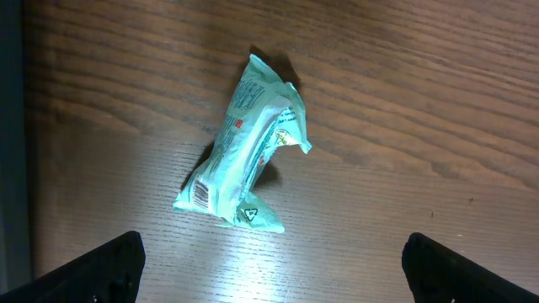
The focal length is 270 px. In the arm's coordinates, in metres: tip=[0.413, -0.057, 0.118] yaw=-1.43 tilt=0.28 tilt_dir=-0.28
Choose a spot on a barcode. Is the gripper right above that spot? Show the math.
Barcode: at (200, 188)
Going straight down, the gripper lands at: (255, 179)
Offset right in the image ≈ -0.035 m
Offset up in the image ≈ -0.008 m
Image right, in the arm's axes = (cos(yaw), sin(yaw)) = (cos(-1.43), sin(-1.43)) = (0.140, -0.990)
Image up, in the arm's axes = (-sin(yaw), cos(yaw)) = (0.990, 0.140)
Move = offset right × image right + offset up × image up = -0.035 × (0.140, -0.990) + (-0.008) × (0.990, 0.140) = (-0.013, 0.034) m
Target = tip + move = (0.413, -0.057) + (-0.013, 0.034) = (0.400, -0.023) m
Distance to move = √((-0.013)² + 0.034²) = 0.036 m
Lined up (within 0.02 m)? 0.036 ≥ 0.02, so no
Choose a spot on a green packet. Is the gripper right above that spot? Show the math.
Green packet: at (264, 119)
Going straight down, the gripper lands at: (255, 179)
Offset right in the image ≈ 0.005 m
Offset up in the image ≈ 0.039 m
Image right, in the arm's axes = (cos(yaw), sin(yaw)) = (cos(-1.43), sin(-1.43)) = (0.140, -0.990)
Image up, in the arm's axes = (-sin(yaw), cos(yaw)) = (0.990, 0.140)
Move = offset right × image right + offset up × image up = 0.005 × (0.140, -0.990) + 0.039 × (0.990, 0.140) = (0.039, 0.001) m
Target = tip + move = (0.413, -0.057) + (0.039, 0.001) = (0.452, -0.056) m
Distance to move = √(0.039² + 0.001²) = 0.039 m
Lined up (within 0.02 m)? 0.039 ≥ 0.02, so no
